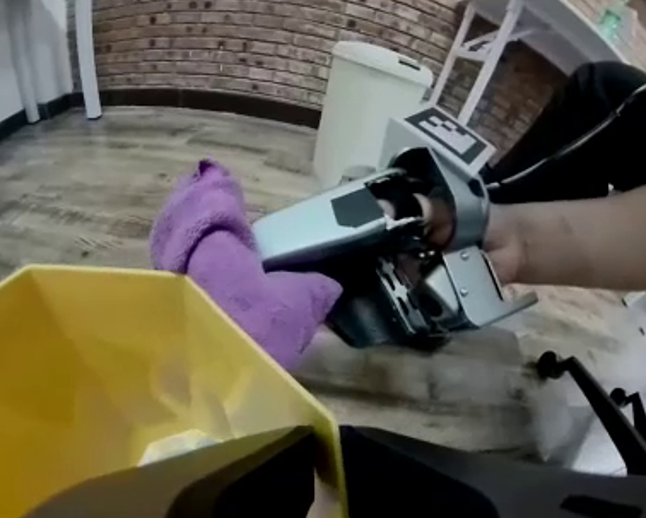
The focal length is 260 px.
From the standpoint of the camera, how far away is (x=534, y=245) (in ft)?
0.543

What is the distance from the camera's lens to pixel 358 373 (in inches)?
15.33

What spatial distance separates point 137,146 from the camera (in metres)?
0.794

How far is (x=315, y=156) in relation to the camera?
868 mm

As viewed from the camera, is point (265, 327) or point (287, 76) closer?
point (265, 327)

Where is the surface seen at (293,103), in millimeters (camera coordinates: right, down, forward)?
(-137, -734, 1149)

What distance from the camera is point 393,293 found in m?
0.170

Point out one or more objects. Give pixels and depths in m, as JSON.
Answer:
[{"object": "white lidded bin", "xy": [369, 98], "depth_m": 0.598}]

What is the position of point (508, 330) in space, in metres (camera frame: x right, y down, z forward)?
(0.469, 0.165, 0.548)

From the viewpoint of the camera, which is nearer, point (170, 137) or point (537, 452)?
point (537, 452)

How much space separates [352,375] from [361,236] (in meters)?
0.327

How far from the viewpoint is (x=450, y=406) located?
1.237 ft

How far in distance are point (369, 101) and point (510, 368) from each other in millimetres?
708

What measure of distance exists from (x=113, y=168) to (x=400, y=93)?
840 mm

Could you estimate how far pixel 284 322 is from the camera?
4.22 inches

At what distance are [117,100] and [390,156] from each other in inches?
65.88

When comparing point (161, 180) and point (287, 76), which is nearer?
point (161, 180)

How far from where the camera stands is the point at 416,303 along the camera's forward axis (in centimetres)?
15.8
